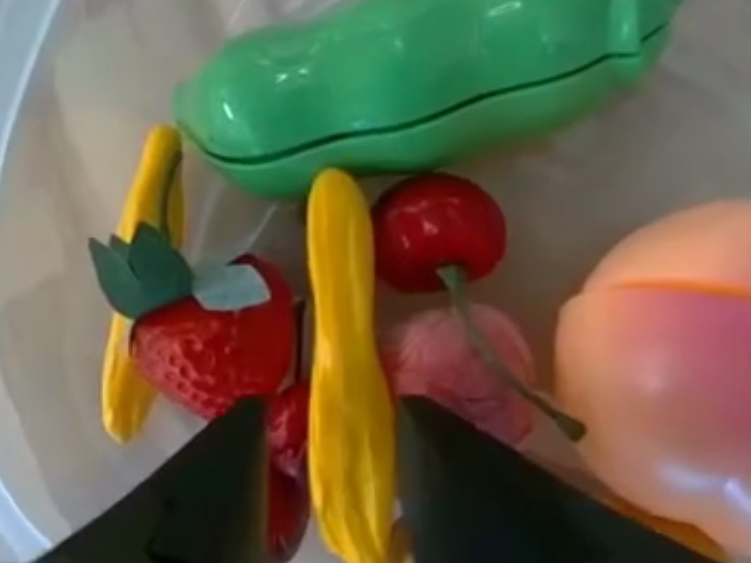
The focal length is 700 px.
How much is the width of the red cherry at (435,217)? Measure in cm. 2
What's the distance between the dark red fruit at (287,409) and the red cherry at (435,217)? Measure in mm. 41
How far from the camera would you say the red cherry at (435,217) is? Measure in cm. 11
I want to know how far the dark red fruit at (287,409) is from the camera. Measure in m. 0.12
